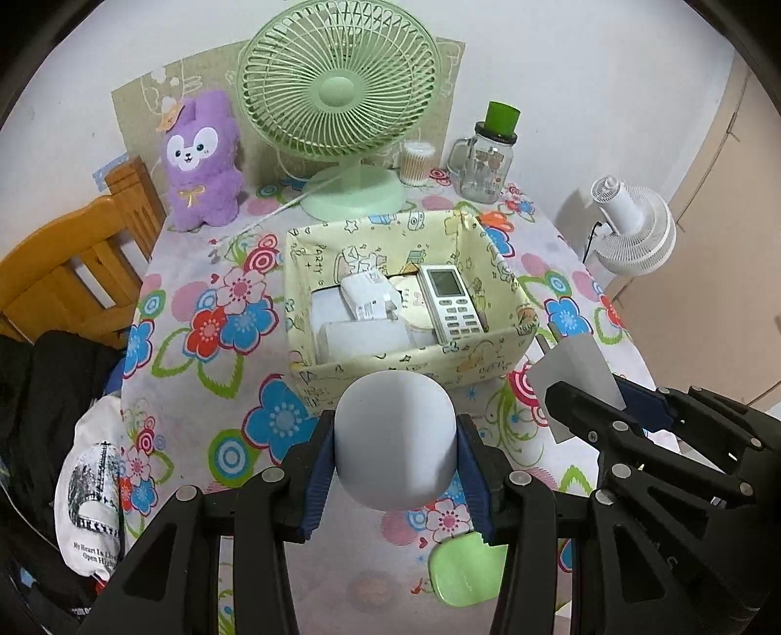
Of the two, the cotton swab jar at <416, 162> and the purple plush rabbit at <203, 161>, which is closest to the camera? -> The purple plush rabbit sits closer.
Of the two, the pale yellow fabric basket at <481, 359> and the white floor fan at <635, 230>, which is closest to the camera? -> The pale yellow fabric basket sits closer.
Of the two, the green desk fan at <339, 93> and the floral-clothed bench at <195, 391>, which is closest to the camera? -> The green desk fan sits closer.
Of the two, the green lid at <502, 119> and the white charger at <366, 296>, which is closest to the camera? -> The white charger sits closer.
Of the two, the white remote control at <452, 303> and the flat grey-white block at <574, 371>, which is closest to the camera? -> The flat grey-white block sits closer.
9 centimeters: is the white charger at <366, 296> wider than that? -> No
